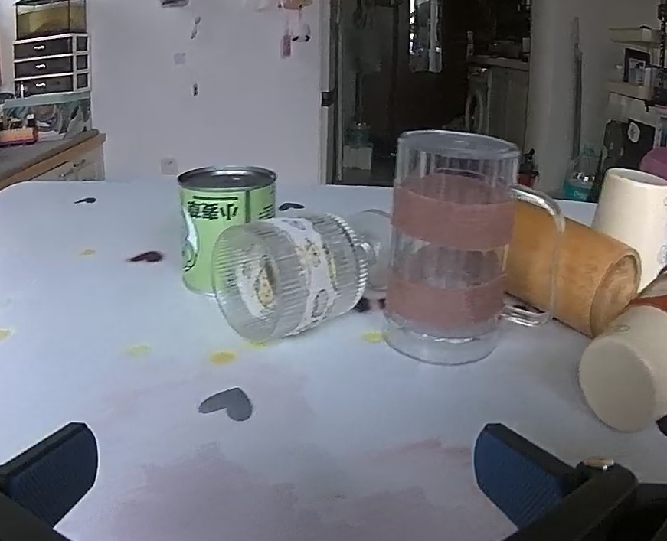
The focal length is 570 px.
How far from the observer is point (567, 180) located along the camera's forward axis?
2250mm

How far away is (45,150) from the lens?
6.703 ft

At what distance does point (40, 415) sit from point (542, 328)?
1.054 feet

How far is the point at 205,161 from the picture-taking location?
2606 mm

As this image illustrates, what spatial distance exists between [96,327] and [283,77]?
2265 millimetres

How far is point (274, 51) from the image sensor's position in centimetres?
239.2

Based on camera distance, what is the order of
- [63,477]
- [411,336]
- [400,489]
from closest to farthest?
[63,477] < [400,489] < [411,336]

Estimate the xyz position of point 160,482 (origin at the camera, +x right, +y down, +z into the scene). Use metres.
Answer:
(-0.074, 0.092, 0.228)

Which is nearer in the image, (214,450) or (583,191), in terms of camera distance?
(214,450)

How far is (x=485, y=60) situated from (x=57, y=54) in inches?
106.88

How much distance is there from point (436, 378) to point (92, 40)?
265.2cm

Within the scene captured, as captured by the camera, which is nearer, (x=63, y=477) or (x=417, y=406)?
(x=63, y=477)

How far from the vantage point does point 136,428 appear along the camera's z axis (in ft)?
0.863

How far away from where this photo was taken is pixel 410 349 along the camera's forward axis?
0.337 meters

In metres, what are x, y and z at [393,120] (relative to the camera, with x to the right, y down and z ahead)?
(0.470, -1.156, 4.299)

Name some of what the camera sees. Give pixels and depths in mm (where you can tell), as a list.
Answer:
- wooden cup [571, 273]: 348 mm
- green can [223, 219]
- ribbed glass cup [288, 273]
- white table [58, 334]: 341 mm

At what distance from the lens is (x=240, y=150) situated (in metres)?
2.574

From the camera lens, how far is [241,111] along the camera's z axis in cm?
250.3
